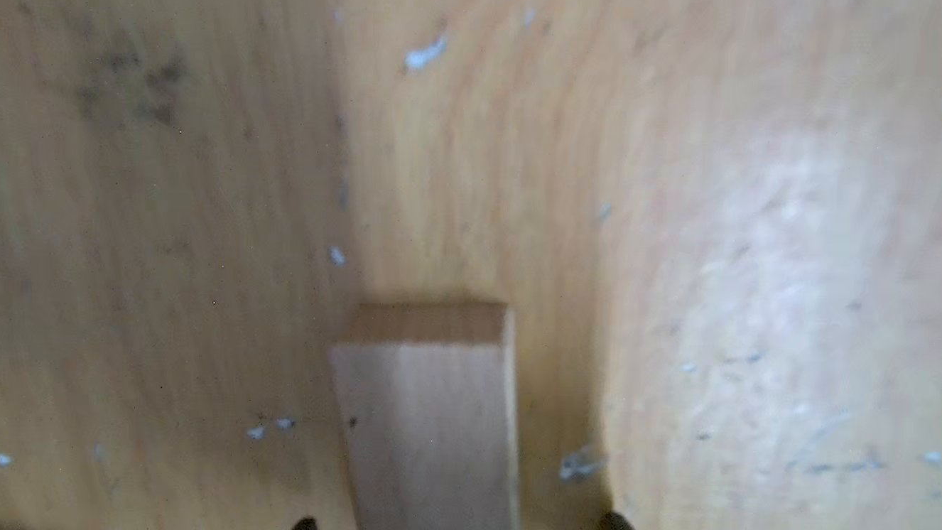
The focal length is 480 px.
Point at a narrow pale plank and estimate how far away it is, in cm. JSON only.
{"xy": [419, 361], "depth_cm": 7.6}
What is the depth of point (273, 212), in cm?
8.4
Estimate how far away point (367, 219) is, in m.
0.081
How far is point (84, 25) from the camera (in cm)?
8.0
